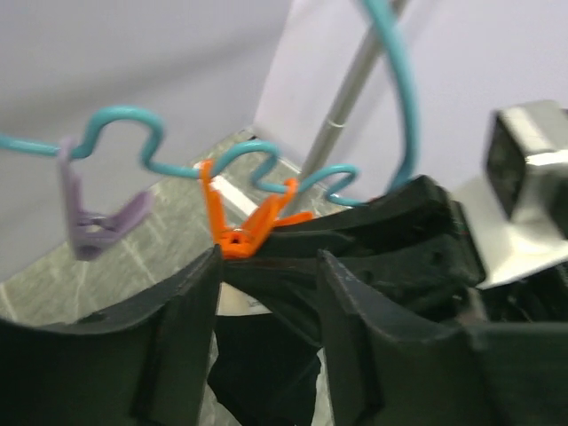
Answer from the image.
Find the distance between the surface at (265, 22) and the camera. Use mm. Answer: 567
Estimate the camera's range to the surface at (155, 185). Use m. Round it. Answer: 0.57
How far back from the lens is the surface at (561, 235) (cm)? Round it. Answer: 15
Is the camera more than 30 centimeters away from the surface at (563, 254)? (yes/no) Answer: No
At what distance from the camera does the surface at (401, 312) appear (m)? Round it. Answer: 0.08
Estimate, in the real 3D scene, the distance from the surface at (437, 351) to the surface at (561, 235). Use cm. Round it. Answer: 15
